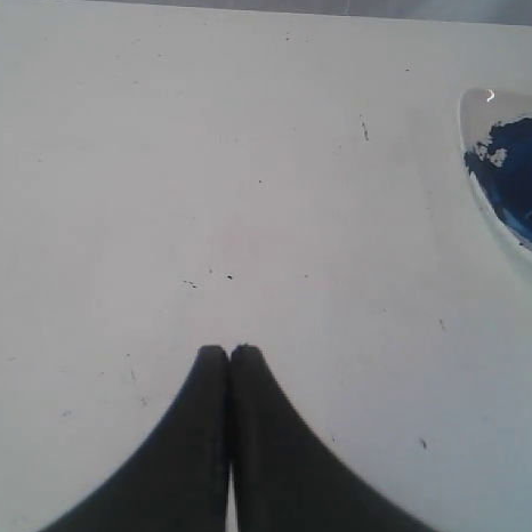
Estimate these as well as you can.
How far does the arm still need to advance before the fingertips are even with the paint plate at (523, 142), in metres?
Around 0.327 metres to go.
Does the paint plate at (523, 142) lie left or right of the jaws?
Should be right.
